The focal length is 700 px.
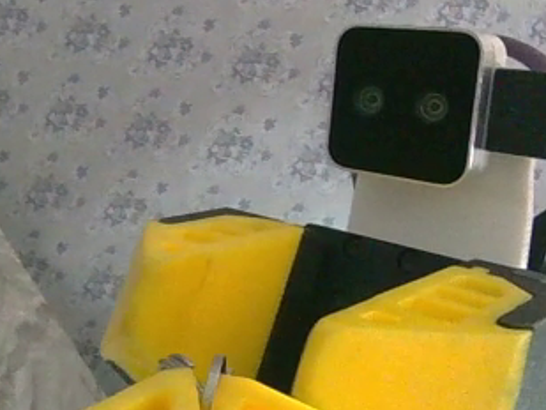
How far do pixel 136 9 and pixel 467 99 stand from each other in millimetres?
537

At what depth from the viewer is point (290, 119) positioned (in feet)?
2.174

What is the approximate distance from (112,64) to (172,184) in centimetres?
13.3

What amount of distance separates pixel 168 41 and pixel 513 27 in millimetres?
314

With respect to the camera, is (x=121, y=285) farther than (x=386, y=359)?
Yes

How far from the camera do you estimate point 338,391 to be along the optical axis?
0.094 meters

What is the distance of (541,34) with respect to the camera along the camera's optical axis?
25.19 inches

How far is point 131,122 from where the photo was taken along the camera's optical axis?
0.672 metres

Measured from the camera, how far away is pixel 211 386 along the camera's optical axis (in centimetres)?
8.8

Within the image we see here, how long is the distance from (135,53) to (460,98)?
1.753 ft

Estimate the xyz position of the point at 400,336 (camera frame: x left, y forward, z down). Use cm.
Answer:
(-1.7, 9.9, 1.8)

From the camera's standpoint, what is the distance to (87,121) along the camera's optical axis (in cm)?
67.4

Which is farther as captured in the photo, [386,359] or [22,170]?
[22,170]

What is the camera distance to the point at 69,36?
658 millimetres

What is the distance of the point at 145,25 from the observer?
65.3 centimetres

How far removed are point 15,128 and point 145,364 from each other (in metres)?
0.593

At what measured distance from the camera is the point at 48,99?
0.672 meters

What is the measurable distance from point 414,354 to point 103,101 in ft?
2.010

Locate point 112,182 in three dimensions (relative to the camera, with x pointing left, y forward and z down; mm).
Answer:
(162, 685, -22)

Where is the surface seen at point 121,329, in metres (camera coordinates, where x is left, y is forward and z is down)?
(0.032, 0.146, 0.026)
